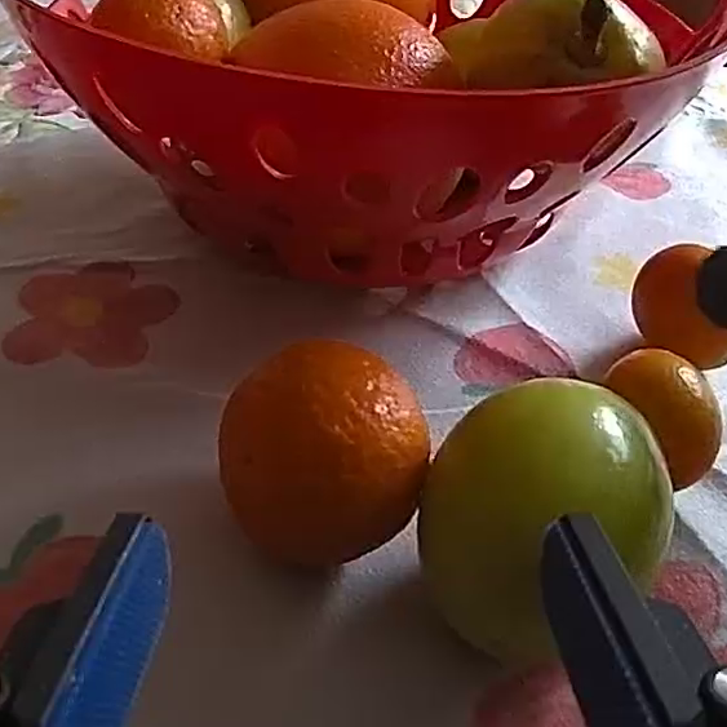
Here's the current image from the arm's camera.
[request] If a robot that mixes up left and right were told to grab the one on the right in this view, which of the orange at 324,435 or the green apple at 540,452 would it grab?
[reply] The orange.
[request] If the image were rotated by two quarter turns, would the green apple sit on the left or right?
[reply] Left.
